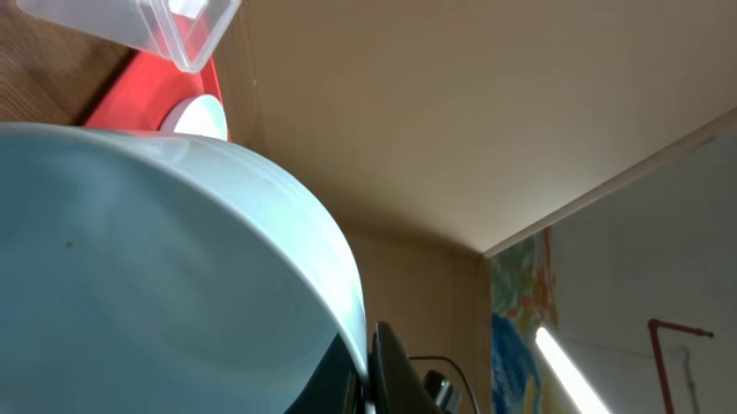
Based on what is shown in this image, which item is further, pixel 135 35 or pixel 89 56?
pixel 89 56

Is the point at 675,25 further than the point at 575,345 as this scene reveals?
No

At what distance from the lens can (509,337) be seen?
2.12 metres

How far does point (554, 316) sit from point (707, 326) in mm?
682

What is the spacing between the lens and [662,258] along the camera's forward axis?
198.1 cm

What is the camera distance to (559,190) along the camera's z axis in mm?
831

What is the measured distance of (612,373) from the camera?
6.603ft

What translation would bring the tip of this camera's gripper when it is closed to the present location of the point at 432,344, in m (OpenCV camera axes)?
(0.187, 0.368, 1.003)

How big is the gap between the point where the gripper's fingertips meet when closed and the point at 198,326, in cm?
8.1

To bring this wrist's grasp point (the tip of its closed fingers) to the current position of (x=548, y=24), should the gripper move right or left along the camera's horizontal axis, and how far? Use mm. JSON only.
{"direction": "right", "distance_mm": 241}

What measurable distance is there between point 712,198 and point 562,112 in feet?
6.21

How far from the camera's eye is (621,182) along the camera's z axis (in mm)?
759

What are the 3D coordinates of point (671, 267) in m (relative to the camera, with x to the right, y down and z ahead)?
(1.587, 0.311, 1.937)

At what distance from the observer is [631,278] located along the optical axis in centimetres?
207.5

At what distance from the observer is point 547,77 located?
57.3cm

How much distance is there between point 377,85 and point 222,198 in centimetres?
61.7

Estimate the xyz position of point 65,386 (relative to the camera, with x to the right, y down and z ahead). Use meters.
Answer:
(-0.100, 0.059, 0.121)

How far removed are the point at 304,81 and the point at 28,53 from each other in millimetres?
472

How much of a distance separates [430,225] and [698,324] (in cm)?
165.8

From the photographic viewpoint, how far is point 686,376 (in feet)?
5.80

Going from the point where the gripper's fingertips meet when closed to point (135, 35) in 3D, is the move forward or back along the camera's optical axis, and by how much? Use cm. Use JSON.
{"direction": "forward", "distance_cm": 10.7}

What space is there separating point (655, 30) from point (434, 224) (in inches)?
27.20

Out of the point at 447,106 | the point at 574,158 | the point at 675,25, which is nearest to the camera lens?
the point at 675,25

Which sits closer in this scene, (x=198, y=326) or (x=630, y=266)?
(x=198, y=326)

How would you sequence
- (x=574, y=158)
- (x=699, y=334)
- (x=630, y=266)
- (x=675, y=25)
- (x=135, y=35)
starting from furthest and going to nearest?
(x=630, y=266)
(x=699, y=334)
(x=574, y=158)
(x=675, y=25)
(x=135, y=35)

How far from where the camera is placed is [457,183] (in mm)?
874

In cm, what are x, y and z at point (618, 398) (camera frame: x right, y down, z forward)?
(132.2, 100.8, 195.5)
